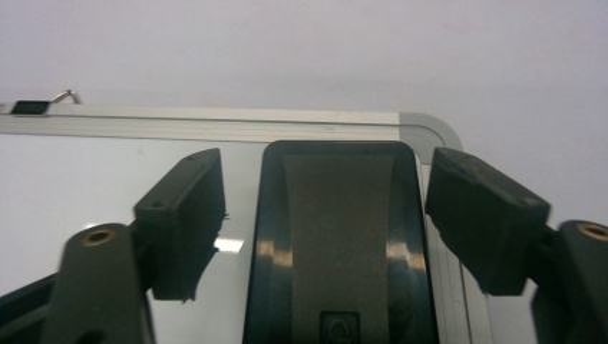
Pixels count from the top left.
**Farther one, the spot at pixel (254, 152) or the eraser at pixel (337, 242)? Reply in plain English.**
Between the spot at pixel (254, 152) and the eraser at pixel (337, 242), the one lying at greater depth is the spot at pixel (254, 152).

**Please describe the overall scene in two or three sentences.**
A glossy black object with rounded corners and a matte central strip lies on a white board with a metallic frame and a grey rounded corner. Two dark gripper fingers extend into view on either side of it. The background is a plain, pale surface, and a small metal loop is attached near a black piece on the frame at the left.

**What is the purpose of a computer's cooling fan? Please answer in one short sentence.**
A cooling fan moves air through the computer to prevent its components from overheating.

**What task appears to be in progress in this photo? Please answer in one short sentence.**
A gripper appears to be positioned to grasp a black object resting on a whiteboard.

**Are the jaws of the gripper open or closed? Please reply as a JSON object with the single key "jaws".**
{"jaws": "open"}

